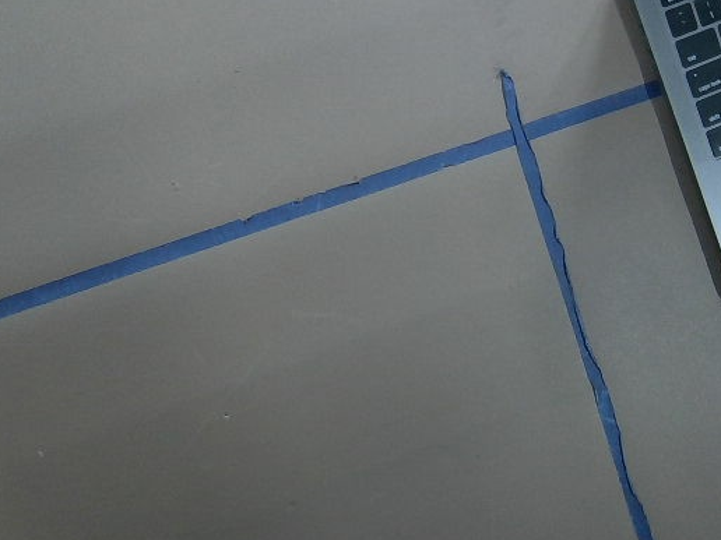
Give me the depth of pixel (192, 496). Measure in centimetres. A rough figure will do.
Approximately 37cm.
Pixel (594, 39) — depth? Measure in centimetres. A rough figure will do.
Approximately 38cm.
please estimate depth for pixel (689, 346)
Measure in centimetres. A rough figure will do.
Approximately 39cm.
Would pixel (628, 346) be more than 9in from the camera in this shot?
Yes.
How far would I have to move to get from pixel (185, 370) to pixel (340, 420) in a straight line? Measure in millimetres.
Approximately 92mm.
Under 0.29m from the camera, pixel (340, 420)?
No.
